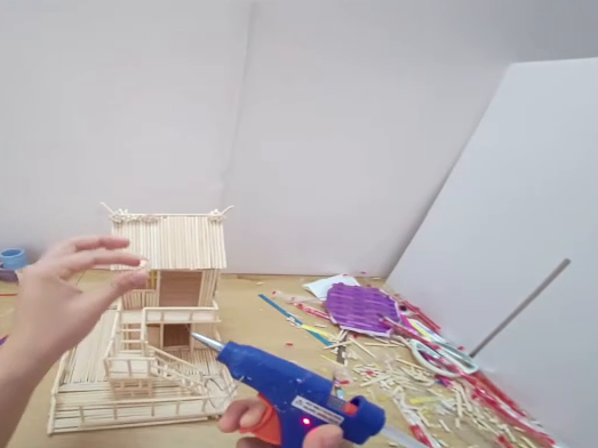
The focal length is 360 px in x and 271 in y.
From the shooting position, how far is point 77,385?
0.40 m

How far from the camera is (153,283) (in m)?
0.45

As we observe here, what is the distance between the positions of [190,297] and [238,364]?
1.242ft

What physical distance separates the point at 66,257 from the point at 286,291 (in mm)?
572

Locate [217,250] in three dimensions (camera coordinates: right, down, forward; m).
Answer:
(-0.104, 0.046, 0.464)

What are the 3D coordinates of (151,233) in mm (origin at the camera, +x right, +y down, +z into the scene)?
(-187, 14, 440)

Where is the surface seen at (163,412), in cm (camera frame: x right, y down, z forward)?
(-15.8, 30.9, 38.5)

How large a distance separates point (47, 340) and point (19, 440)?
0.29 m

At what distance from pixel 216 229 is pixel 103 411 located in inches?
13.22

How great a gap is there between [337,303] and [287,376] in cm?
53.7

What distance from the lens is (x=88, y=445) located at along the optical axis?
1.075 feet

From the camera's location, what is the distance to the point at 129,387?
0.39 metres

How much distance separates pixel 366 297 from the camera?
77.5cm

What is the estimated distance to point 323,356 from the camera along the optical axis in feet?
1.92

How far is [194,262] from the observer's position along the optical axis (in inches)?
17.64

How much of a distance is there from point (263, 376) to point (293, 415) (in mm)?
33

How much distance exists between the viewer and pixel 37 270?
206 millimetres

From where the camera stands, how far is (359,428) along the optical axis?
205mm
